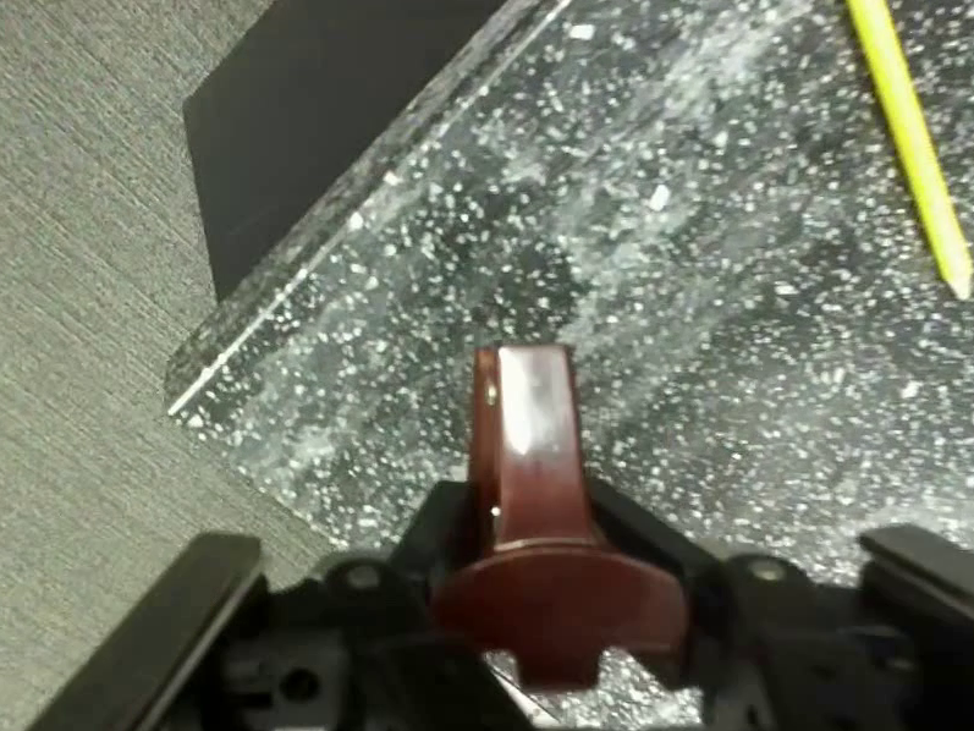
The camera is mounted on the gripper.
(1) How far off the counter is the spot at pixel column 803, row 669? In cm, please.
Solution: Its height is 15.7 centimetres.
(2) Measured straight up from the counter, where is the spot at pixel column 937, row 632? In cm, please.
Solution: It's 14.4 centimetres up.
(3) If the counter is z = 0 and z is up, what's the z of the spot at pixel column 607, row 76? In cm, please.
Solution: It's 0.0 centimetres up.
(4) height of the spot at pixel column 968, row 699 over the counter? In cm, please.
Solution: It's 15.1 centimetres up.
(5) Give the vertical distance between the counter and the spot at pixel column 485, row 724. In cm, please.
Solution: Its height is 15.9 centimetres.
